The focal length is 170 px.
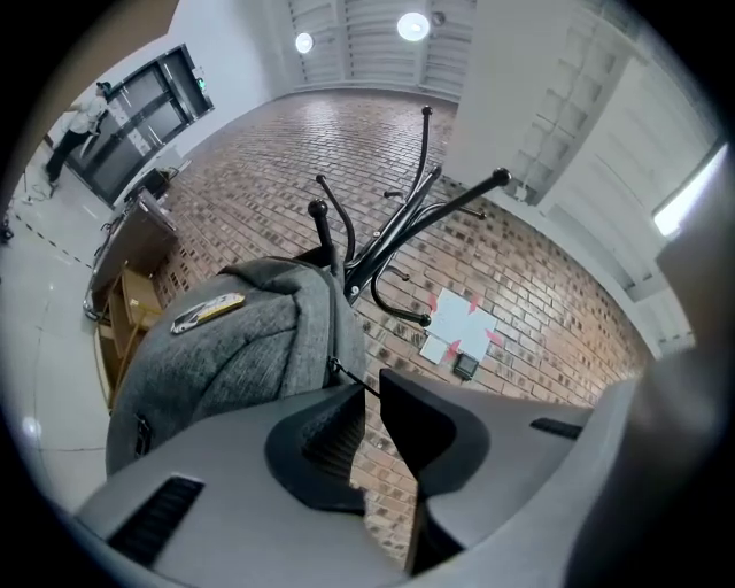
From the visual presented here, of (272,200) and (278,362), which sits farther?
(272,200)

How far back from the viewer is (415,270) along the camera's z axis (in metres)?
0.788

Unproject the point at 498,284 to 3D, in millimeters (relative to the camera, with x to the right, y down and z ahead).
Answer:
(636, -40, 736)

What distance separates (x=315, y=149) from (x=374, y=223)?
3.725 ft

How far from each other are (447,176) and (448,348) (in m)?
1.164

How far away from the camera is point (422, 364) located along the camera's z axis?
0.638 m

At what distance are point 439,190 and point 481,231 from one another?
0.395 metres

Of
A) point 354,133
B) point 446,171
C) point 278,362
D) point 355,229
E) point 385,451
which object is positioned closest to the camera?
point 278,362

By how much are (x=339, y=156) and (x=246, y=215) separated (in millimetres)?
862

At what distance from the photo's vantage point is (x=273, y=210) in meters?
0.994

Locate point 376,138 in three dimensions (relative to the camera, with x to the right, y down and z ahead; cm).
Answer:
(6.3, -144.6, 130.8)

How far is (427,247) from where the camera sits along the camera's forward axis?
2.726ft

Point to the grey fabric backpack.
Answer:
[231,346]

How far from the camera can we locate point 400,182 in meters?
1.028

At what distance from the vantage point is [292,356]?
0.308 feet

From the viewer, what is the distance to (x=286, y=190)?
42.00 inches

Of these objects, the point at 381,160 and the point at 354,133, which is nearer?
the point at 381,160

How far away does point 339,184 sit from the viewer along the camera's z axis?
1047mm
